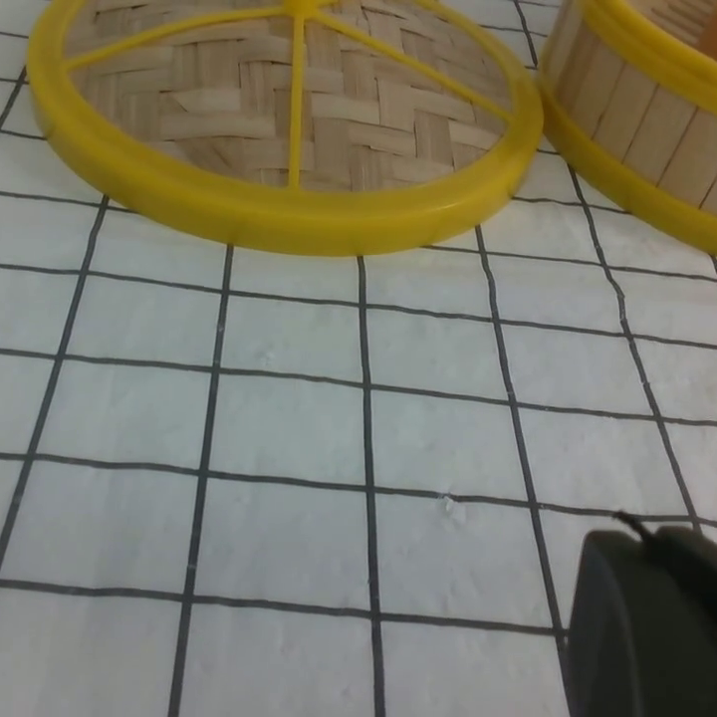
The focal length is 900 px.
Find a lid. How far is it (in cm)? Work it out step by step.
Position in the image: (285, 110)
Edges: (41, 127), (541, 127)
Size in the image = 541 − 41 = 500 px
True size ≈ 20.5 cm
Depth = focal length × true size / size in the image = 900 × 20.5 / 500 = 36.9 cm
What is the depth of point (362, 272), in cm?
32.4
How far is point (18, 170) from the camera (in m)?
0.339
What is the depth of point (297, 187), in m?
0.326
